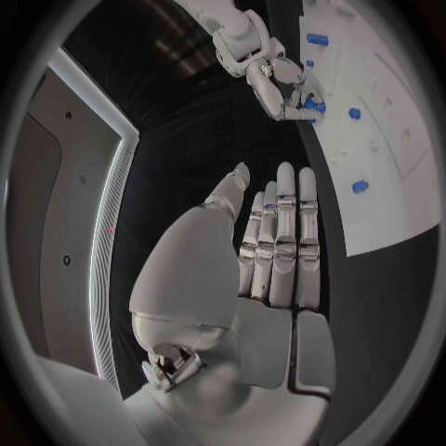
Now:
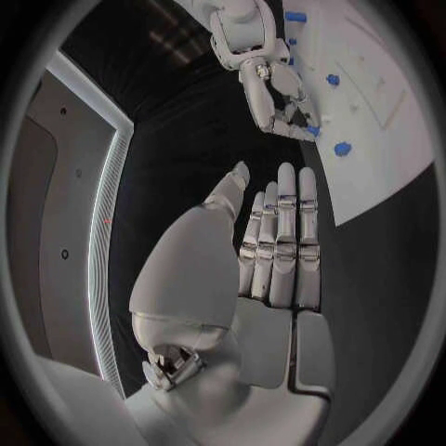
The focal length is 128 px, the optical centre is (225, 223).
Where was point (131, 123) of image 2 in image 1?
[137, 132]
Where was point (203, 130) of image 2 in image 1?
[209, 143]
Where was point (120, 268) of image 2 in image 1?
[122, 277]
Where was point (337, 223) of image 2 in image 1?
[349, 254]
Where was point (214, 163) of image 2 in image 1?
[220, 178]
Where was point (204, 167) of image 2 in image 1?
[210, 182]
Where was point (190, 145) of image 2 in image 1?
[196, 158]
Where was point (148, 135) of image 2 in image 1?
[153, 144]
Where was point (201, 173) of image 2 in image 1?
[207, 188]
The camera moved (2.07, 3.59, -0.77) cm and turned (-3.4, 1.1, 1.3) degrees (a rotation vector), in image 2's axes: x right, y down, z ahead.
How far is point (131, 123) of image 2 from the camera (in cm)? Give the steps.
Same point in image 1: (137, 132)
Lens distortion: too large to triangulate
Estimated depth ≈ 138.5 cm
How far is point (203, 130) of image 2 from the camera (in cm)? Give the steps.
Same point in image 1: (209, 143)
Lens distortion: too large to triangulate
Estimated depth ≈ 89.3 cm
